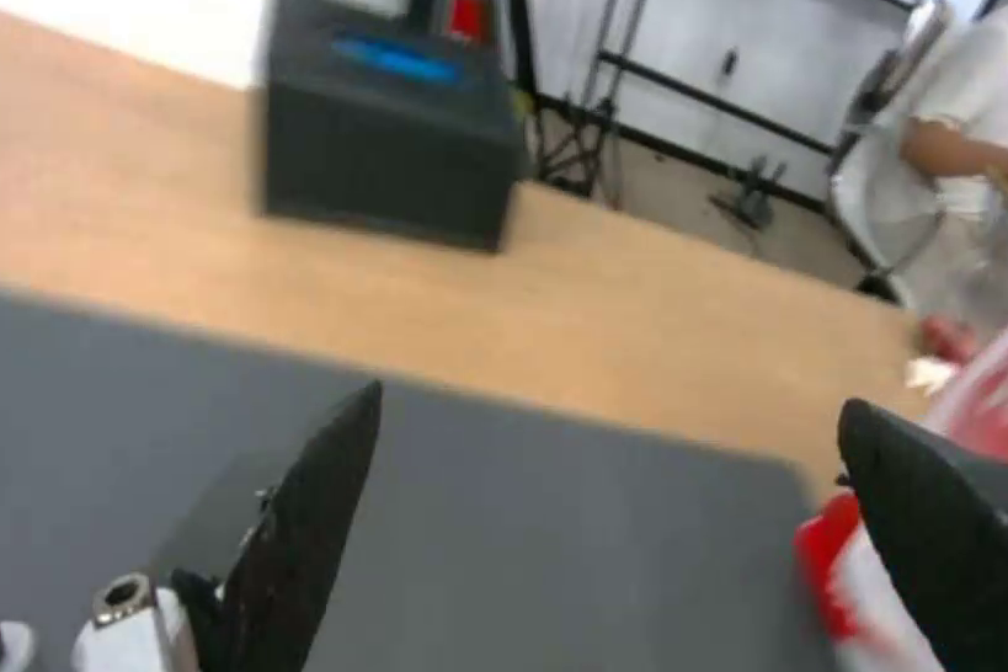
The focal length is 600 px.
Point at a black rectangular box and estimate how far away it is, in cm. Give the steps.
Pixel: (392, 132)
Edges: (262, 97), (522, 140)
Span in the image = √((522 - 262)² + (140 - 97)²) = 264 px
True span ≈ 19.3 cm
Depth = focal length × true span / span in the image = 600 × 19.3 / 264 = 43.9 cm
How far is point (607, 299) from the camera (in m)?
0.574
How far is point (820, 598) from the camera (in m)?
0.432
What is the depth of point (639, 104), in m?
2.997
